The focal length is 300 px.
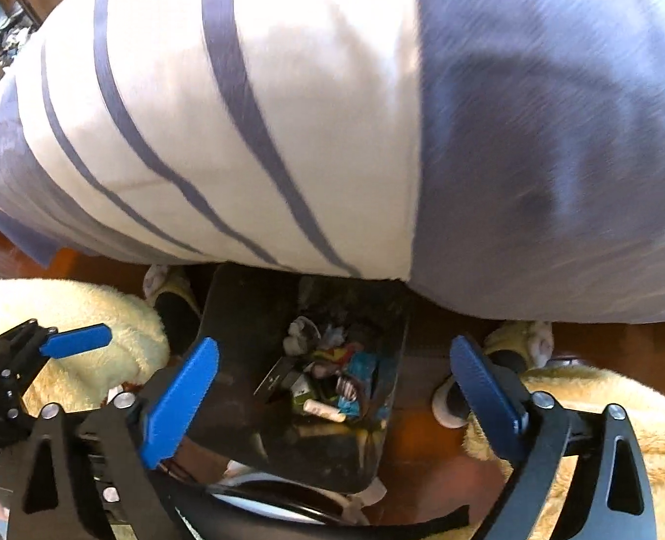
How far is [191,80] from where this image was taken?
0.066 metres

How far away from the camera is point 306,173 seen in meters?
0.093

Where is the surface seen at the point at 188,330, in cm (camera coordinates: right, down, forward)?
(-24.4, 10.5, 46.7)

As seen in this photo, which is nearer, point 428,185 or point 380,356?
point 428,185

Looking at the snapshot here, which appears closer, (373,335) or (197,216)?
(197,216)

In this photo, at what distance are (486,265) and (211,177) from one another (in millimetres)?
127

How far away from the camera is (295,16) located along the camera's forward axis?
0.049 meters

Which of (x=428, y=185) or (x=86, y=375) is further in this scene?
(x=86, y=375)

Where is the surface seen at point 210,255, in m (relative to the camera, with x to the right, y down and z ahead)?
(-0.092, -0.011, 0.216)

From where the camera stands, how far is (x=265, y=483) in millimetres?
351

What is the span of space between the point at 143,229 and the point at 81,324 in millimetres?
232

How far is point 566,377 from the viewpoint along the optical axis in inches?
8.78

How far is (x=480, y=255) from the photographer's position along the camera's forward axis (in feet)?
0.398

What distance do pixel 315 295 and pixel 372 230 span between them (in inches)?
14.04

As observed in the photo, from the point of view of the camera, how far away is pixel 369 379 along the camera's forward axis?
42.4 centimetres

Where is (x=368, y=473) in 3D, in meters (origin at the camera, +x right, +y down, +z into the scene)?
(0.031, 0.177, 0.219)

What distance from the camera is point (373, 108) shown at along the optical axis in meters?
0.064

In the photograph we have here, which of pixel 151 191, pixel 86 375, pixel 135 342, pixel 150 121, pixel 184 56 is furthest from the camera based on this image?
pixel 135 342

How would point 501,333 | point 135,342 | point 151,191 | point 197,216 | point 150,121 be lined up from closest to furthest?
point 150,121 → point 151,191 → point 197,216 → point 135,342 → point 501,333

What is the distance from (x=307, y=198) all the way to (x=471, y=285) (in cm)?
11.4

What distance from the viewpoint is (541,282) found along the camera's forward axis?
0.428 ft

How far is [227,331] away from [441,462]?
37.9cm

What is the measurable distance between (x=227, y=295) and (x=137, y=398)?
25.1 cm
